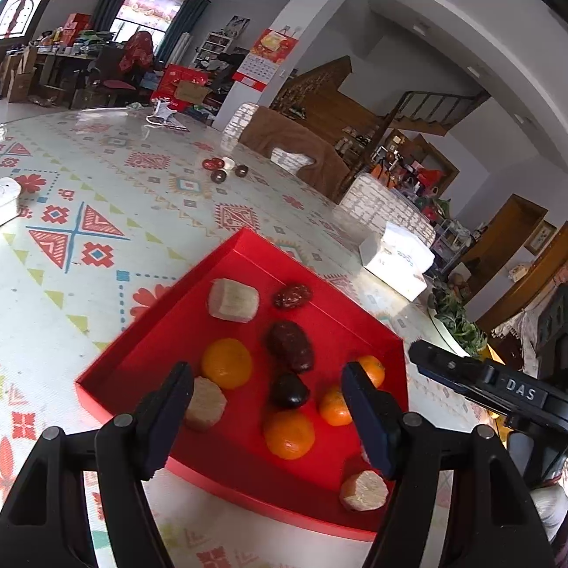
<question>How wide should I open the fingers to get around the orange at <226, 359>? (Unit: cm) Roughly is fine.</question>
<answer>3 centimeters</answer>
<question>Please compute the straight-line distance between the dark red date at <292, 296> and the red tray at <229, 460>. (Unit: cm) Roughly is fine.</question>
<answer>17 centimeters</answer>
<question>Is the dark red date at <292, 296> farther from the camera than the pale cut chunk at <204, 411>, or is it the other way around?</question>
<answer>The dark red date</answer>
